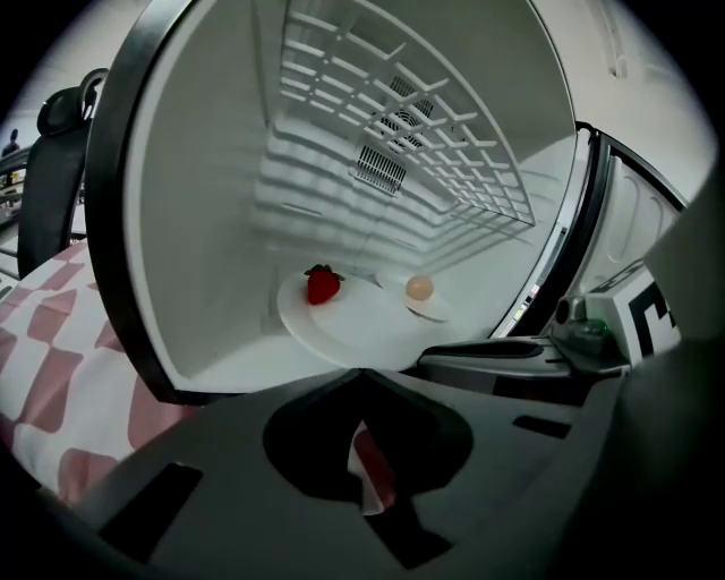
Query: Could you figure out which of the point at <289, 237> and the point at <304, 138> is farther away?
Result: The point at <289, 237> is the more distant one.
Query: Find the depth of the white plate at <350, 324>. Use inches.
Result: It's 6.3 inches away.
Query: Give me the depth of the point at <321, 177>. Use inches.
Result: Roughly 8.3 inches.
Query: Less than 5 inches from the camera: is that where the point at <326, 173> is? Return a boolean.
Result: false
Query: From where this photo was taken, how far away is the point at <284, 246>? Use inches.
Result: Looks like 9.6 inches.
